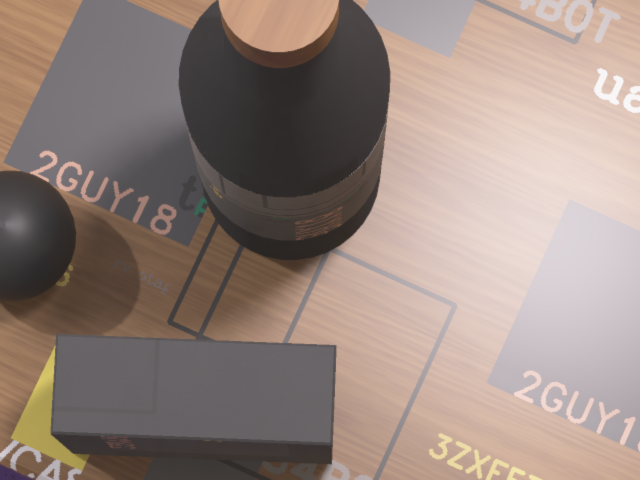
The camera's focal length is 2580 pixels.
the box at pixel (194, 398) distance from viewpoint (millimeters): 780
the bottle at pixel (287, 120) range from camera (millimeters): 696
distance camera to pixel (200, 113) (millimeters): 718
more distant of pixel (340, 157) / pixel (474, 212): pixel (474, 212)
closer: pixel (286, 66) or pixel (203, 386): pixel (286, 66)
